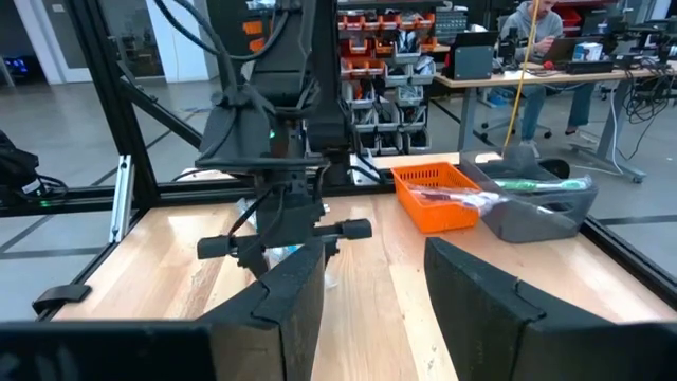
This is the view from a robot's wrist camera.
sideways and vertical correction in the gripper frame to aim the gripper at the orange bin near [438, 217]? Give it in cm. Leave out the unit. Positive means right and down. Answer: [13.6, 16.1]
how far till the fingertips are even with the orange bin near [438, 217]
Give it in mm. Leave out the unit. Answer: 371
